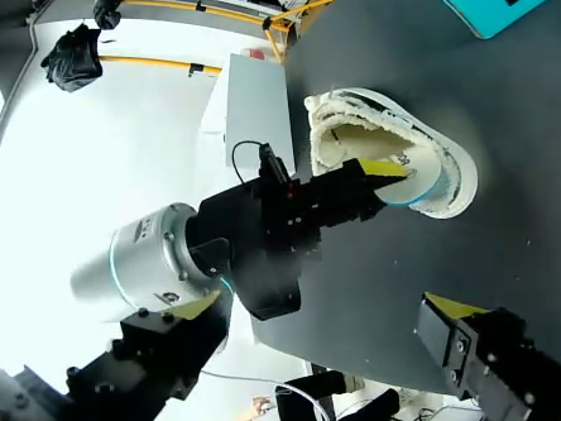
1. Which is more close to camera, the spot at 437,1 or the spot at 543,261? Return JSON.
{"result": "spot at 543,261"}
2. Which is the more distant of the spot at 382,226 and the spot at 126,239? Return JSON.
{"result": "spot at 382,226"}
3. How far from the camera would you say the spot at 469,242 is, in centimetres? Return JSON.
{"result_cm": 20.6}
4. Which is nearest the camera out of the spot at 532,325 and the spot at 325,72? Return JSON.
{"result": "spot at 532,325"}
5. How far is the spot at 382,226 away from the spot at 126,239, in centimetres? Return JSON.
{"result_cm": 28.8}
